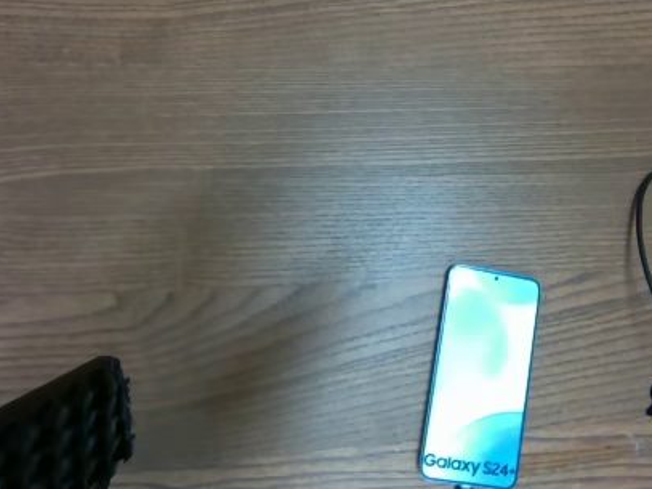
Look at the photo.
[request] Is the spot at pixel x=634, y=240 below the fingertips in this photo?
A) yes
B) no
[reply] B
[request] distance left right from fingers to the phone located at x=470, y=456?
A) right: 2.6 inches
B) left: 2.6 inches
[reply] A
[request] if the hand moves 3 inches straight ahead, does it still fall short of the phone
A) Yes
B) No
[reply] A
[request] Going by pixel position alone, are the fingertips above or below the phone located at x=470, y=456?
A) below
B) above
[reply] B
